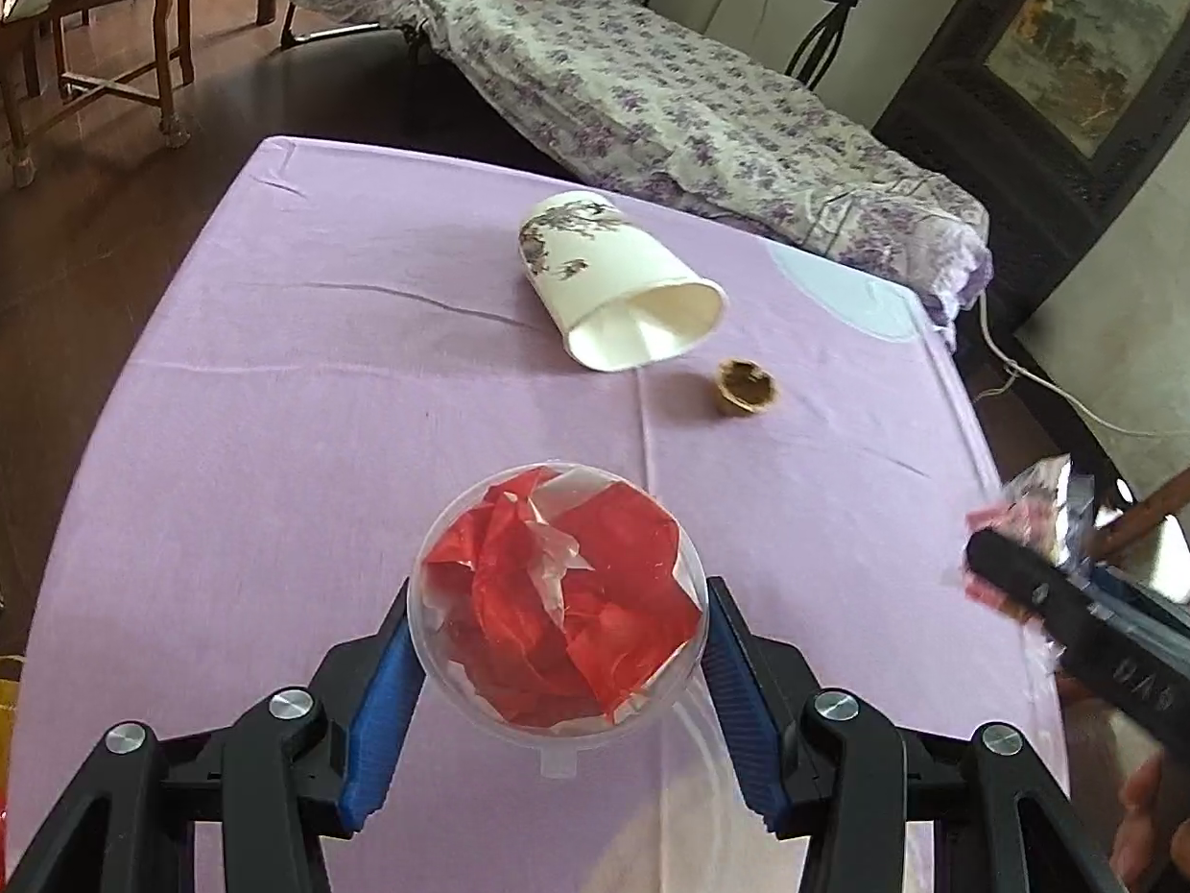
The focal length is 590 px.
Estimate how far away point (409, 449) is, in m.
0.212
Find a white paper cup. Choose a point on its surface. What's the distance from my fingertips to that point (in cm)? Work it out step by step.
Where the fingertips would meet: pixel (565, 596), depth ≈ 13.1 cm
White paper cup: pixel (613, 279), depth ≈ 23.0 cm
Forward = object depth − fingertip depth = 23.0 − 13.1 = 9.9 cm
Right of the fingertips ≈ 1.9 cm
Down from the fingertips ≈ -10.0 cm
Straight-line distance = √(forward² + right² + down²) = √(9.9² + 1.9² + (-10.0)²) = 14.2 cm
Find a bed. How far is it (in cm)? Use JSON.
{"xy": [661, 107], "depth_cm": 80.2}
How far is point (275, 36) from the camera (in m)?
1.370
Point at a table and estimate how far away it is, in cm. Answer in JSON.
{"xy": [277, 385], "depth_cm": 21.1}
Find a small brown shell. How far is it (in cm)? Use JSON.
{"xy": [748, 385], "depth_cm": 26.7}
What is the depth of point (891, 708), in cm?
20.5
